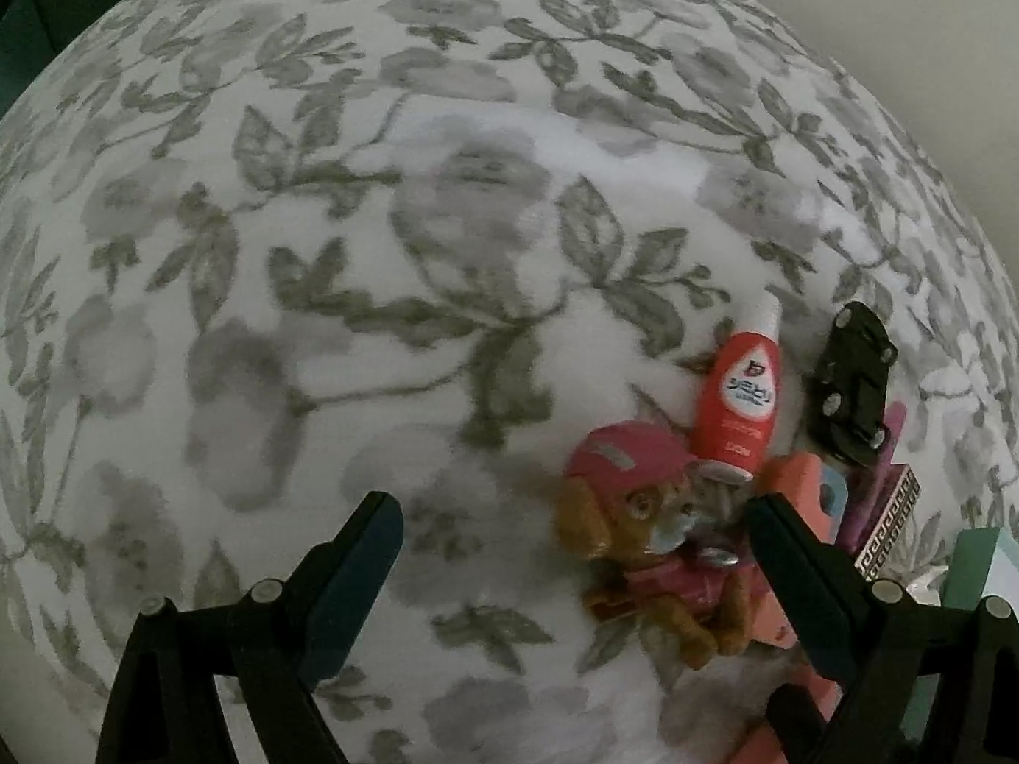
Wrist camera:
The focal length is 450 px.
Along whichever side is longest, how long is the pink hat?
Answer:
1.2 in
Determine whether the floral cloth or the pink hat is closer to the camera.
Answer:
The pink hat
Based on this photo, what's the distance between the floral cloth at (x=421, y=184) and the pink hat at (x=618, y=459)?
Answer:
4.7 in
